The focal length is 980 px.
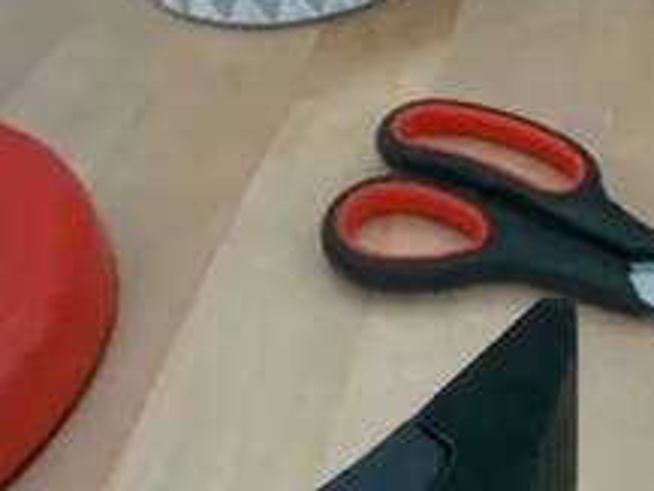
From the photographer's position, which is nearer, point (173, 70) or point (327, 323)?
point (327, 323)

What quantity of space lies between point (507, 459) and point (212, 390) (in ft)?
0.622

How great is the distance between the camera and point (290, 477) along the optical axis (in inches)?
9.13

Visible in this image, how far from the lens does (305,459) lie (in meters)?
0.234

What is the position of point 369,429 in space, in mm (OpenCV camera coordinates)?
(11, 43, 237)

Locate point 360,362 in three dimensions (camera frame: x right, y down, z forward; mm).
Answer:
(9, 29, 251)

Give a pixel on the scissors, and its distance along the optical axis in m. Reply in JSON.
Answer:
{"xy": [516, 212], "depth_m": 0.269}

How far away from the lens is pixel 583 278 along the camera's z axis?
9.80 inches

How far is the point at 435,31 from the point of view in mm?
350

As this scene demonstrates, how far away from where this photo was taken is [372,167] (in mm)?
303

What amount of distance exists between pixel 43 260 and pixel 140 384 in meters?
0.038

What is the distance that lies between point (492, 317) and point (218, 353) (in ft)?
0.230

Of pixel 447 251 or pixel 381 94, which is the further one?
pixel 381 94

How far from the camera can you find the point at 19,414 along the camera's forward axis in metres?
0.239

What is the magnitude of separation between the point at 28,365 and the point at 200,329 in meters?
0.043

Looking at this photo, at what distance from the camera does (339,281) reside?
0.891ft

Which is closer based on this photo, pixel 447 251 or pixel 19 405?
pixel 19 405

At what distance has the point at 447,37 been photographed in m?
0.346
